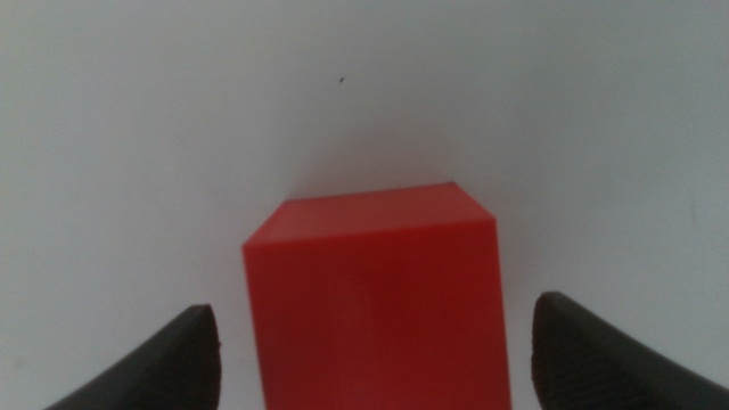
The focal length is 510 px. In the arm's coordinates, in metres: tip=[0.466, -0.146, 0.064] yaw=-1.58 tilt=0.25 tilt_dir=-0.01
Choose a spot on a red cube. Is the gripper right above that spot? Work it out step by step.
Red cube: at (376, 301)
Going straight down, the gripper lands at: (386, 331)
Error right in the picture ≈ -0.002 m
Error up in the picture ≈ 0.010 m
Picture right, in the arm's axes = (cos(yaw), sin(yaw)) = (cos(-1.58), sin(-1.58)) = (-0.009, -1.000)
Picture up, in the arm's axes = (-sin(yaw), cos(yaw)) = (1.000, -0.009)
Move = error right × picture right + error up × picture up = -0.002 × (-0.009, -1.000) + 0.010 × (1.000, -0.009) = (0.010, 0.002) m
Goal = tip + move = (0.466, -0.146) + (0.010, 0.002) = (0.476, -0.144) m
Length of the move = √(0.010² + 0.002²) = 0.010 m
Lined up (within 0.02 m)? 0.010 < 0.02, so yes
